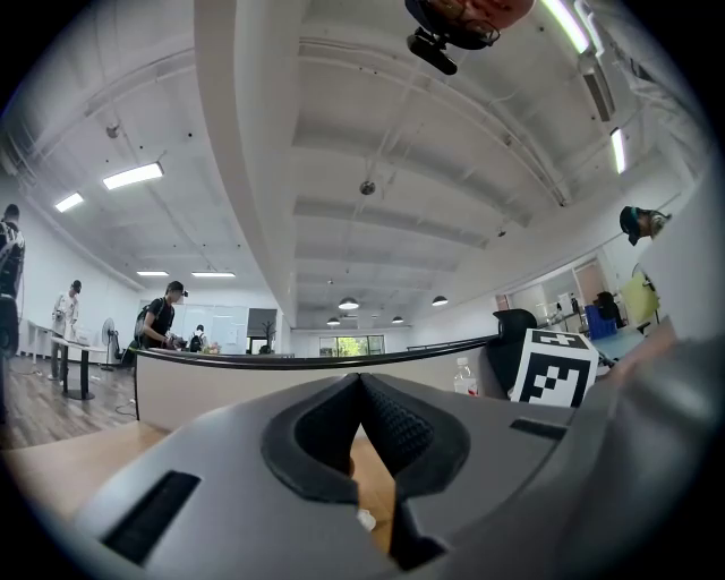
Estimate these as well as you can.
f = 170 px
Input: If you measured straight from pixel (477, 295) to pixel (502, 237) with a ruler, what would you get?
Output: 6.1 ft.
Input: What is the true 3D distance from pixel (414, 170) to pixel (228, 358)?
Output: 9.8 ft.
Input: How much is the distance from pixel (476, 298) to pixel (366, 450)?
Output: 18.7 ft.
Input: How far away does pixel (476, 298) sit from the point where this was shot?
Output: 15.5 ft.
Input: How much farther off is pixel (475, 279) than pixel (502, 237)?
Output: 2.5 ft.
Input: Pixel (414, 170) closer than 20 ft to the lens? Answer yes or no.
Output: Yes.
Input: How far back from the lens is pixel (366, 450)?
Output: 1.2 ft.
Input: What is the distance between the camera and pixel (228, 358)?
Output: 1.5 ft.
